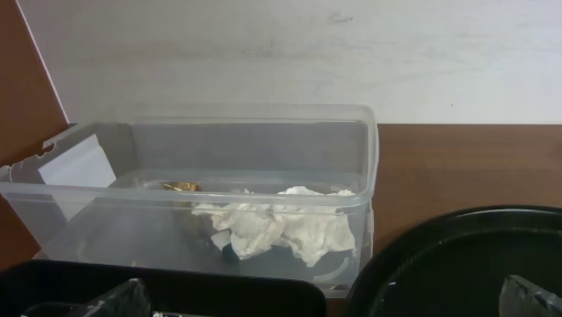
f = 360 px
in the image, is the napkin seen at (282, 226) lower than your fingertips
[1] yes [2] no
[2] no
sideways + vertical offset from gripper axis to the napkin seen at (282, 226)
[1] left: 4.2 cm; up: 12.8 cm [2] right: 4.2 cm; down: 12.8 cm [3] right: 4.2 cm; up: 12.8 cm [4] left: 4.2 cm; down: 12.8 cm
[4] left: 4.2 cm; down: 12.8 cm
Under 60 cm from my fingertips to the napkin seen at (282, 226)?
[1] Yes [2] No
[1] Yes
